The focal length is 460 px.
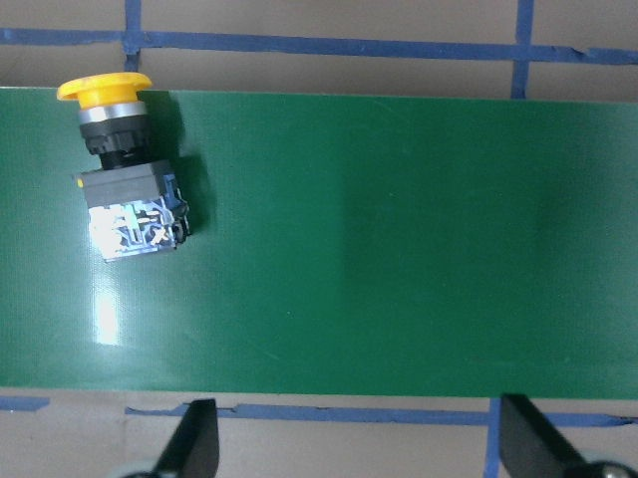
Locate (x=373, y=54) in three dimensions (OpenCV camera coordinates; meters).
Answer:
(0.033, -0.116, 0.290)

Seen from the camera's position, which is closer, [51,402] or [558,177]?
[558,177]

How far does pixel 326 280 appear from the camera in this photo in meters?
0.234

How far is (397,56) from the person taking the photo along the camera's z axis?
0.952ft

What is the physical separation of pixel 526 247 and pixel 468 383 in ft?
0.248

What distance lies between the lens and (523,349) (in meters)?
0.236

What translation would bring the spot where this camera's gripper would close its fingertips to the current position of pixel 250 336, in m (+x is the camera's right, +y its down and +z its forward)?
(-0.048, -0.008, 0.076)

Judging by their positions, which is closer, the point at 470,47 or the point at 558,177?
the point at 558,177

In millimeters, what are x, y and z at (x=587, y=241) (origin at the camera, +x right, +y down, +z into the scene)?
(134, 1, 233)

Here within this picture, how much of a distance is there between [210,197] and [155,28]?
5.25 inches

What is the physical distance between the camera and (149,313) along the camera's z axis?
0.236 metres

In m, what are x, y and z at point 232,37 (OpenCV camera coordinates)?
(-0.055, -0.126, 0.288)

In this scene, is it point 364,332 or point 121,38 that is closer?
point 364,332

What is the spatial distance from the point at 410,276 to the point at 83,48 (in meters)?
0.244

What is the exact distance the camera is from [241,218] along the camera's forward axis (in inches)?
9.11

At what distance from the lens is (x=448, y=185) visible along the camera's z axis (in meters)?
0.230

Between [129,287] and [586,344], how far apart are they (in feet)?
0.771

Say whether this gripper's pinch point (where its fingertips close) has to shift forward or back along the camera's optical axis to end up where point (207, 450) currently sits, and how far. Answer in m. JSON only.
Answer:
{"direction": "back", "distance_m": 0.026}

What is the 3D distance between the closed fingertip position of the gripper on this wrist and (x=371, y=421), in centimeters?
17.0

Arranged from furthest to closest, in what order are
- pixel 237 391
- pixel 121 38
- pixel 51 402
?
1. pixel 51 402
2. pixel 121 38
3. pixel 237 391

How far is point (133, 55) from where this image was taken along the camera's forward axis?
11.36 inches

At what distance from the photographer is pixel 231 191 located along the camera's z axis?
23.0 centimetres

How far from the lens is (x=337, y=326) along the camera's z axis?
236mm

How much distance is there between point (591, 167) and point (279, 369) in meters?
0.186

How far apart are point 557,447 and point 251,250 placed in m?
0.158

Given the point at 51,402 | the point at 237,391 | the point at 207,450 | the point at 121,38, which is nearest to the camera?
the point at 207,450

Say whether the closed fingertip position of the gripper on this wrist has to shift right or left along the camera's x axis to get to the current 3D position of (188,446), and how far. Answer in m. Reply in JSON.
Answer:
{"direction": "left", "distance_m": 0.045}
